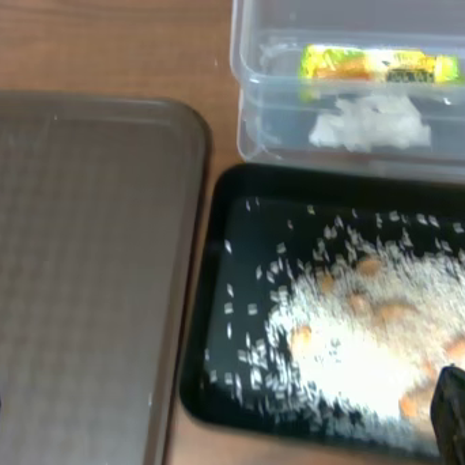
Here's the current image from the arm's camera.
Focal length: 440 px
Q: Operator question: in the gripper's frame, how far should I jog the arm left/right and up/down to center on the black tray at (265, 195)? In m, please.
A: right 0.043 m, down 0.040 m
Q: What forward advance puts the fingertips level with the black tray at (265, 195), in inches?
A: 10.4 in
